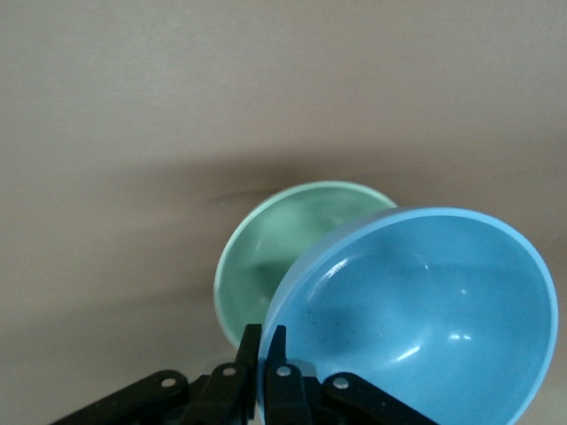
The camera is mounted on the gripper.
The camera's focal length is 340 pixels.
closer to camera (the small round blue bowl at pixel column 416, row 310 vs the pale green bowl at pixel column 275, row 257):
The small round blue bowl
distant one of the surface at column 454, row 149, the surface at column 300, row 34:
The surface at column 454, row 149
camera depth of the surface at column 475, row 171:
28.1 centimeters
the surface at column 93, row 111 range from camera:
21.5 centimeters
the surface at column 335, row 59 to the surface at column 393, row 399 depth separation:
13.3 centimeters
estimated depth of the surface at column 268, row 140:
24.1 centimeters
